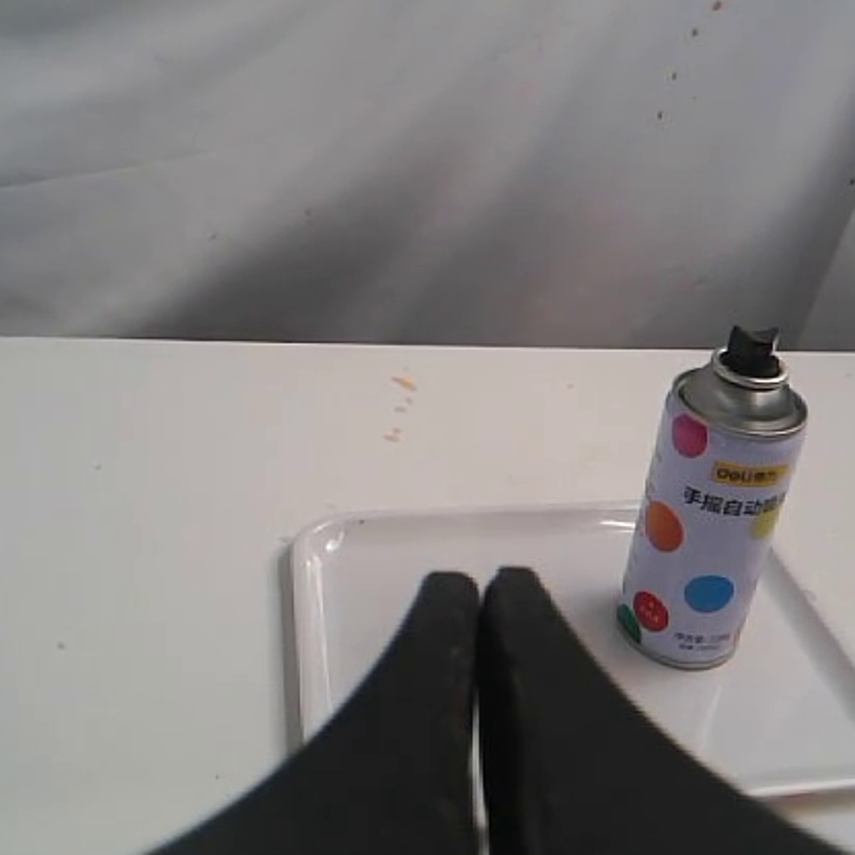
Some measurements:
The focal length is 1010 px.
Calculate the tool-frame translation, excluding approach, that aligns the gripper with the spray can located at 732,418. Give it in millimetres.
Right 107 mm; down 79 mm.
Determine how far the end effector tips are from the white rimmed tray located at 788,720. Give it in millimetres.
Approximately 389 mm.
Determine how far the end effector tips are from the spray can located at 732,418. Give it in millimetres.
Approximately 325 mm.
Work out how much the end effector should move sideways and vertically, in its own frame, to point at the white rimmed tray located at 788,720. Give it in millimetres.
Right 142 mm; down 223 mm.
